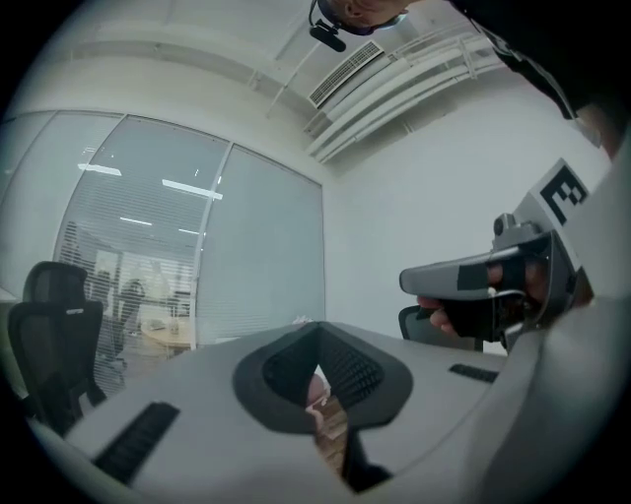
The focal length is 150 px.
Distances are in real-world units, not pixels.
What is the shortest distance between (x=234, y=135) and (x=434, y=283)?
5.520 ft

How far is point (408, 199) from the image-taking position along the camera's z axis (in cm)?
112.3

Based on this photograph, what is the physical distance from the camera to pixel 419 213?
1039 mm

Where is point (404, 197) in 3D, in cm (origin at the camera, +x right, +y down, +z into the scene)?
(77.1, -47.0, 115.3)

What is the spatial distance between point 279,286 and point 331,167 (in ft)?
5.665

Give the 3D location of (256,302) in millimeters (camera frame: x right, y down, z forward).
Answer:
(-412, 359, 953)

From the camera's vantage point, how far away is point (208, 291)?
30.45 inches

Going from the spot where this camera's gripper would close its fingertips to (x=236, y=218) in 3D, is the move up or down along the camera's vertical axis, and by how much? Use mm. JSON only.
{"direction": "up", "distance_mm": 291}

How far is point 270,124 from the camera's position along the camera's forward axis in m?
1.365

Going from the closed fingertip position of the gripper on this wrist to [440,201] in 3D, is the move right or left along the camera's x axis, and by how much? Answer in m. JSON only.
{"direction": "right", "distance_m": 0.946}

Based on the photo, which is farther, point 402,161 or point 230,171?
point 402,161

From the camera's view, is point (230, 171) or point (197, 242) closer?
point (197, 242)

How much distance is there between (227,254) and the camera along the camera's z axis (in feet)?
2.951

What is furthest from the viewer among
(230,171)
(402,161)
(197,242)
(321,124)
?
(321,124)

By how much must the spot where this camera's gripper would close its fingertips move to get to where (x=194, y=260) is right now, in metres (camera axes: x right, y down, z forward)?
(-0.748, 0.005, 0.645)

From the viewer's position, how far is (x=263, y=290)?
1.007 meters

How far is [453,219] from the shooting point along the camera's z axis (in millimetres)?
839

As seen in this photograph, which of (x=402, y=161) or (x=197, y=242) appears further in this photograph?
(x=402, y=161)

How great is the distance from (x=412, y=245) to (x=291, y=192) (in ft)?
3.833

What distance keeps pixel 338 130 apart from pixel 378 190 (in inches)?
35.72

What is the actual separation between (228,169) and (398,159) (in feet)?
5.153

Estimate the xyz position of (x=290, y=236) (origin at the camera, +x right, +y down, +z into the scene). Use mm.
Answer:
(-225, -121, 1252)

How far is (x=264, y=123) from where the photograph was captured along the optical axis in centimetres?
131.6

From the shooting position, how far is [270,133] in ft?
4.403

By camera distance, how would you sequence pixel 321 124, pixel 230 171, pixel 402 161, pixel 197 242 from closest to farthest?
pixel 197 242 < pixel 230 171 < pixel 402 161 < pixel 321 124

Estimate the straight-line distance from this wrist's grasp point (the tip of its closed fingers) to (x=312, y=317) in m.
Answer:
1.218

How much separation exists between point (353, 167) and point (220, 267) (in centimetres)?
180.7
